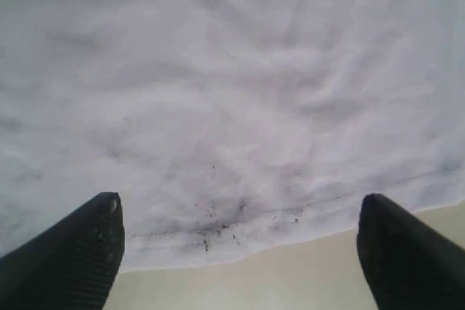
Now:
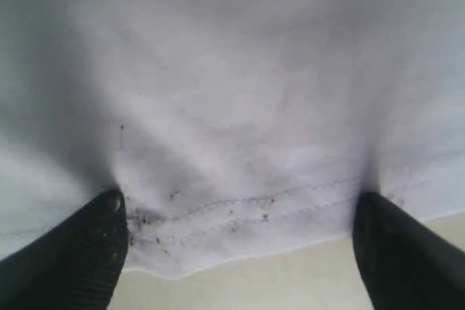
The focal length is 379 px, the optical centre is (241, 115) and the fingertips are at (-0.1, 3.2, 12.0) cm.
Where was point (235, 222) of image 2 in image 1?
[277, 223]
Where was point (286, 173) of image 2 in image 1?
[310, 193]
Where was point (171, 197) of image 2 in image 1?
[240, 208]
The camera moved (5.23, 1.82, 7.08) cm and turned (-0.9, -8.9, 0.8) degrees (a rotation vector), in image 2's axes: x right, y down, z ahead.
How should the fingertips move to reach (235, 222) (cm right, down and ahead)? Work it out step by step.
In image 1: (277, 223)
Lens distortion: small
Corrected for the turn = (277, 223) rotated by (0.9, 8.9, -0.8) degrees = (339, 219)
Disparity in x = 339 - 235 = 104 px
Pixels from centre = 339 - 241 = 98 px
Depth = (focal length · move right - pixels from centre · move ahead) / disparity = (379 · 5.23 - 98 · 7.08) / 104 = (1982.17 - 693.84) / 104 = 1288.33 / 104 = 12.4 cm
Right of the camera = (x - centre x) · depth / focal length = (235 - 241) · 12.4 / 379 = -0.2 cm
Down from the camera = (y - centre y) · depth / focal length = (222 - 115) · 12.4 / 379 = 3.5 cm
From the fingertips = (right, down, depth) - fingertips = (-0.2, 3.5, 12.4) - (-0.1, 3.2, 12.0) = (-0.1, 0.3, 0.4) cm
Between the fingers? yes
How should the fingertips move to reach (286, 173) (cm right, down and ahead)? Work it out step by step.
In image 1: (310, 193)
Lens distortion: small
Corrected for the turn = (310, 193) rotated by (0.9, 8.9, -0.8) degrees = (374, 189)
Disparity in x = 374 - 286 = 88 px
Pixels from centre = 374 - 241 = 133 px
Depth = (focal length · move right - pixels from centre · move ahead) / disparity = (379 · 5.23 - 133 · 7.08) / 88 = (1982.17 - 941.64) / 88 = 1040.53 / 88 = 11.8 cm
Right of the camera = (x - centre x) · depth / focal length = (286 - 241) · 11.8 / 379 = 1.4 cm
Down from the camera = (y - centre y) · depth / focal length = (173 - 115) · 11.8 / 379 = 1.8 cm
From the fingertips = (right, down, depth) - fingertips = (1.4, 1.8, 11.8) - (-0.1, 3.2, 12.0) = (1.5, -1.4, -0.2) cm
Between the fingers? maybe
